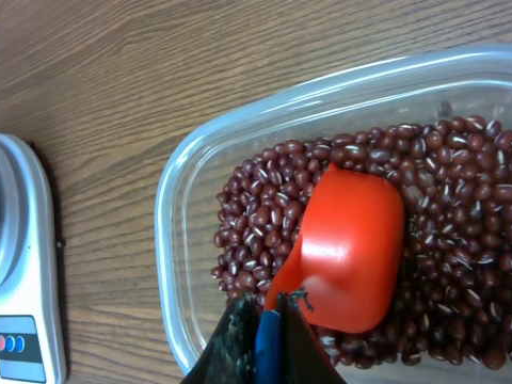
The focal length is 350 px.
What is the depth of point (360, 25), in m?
0.185
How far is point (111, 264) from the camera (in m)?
0.264
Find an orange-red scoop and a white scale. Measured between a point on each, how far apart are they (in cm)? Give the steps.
Orange-red scoop: pixel (345, 256), depth: about 12.6 cm
White scale: pixel (3, 326), depth: about 28.9 cm
Gap in the image plane: about 27.0 cm
Depth gap = 28.9 - 12.6 = 16.3 cm
Total distance = sqrt(gap in the image plane^2 + depth gap^2) = sqrt(27.0^2 + 16.3^2) = 31.5 cm
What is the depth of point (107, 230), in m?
0.267
